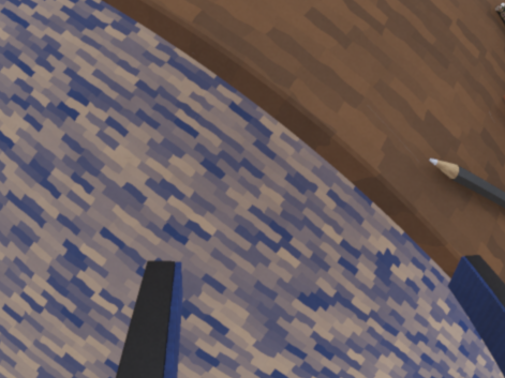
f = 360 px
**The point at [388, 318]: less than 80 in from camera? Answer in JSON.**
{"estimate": true}

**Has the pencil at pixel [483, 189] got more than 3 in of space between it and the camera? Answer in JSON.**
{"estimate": true}

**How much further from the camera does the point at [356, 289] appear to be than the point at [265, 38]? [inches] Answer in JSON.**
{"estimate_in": 25.3}

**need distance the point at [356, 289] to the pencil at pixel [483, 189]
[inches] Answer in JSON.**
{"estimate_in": 26.9}

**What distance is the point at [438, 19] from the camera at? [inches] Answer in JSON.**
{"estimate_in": 7.9}

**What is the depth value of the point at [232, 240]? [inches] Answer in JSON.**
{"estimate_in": 29.9}

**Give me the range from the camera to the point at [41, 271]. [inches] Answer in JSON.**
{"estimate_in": 26.0}

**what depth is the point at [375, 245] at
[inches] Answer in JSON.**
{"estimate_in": 32.8}

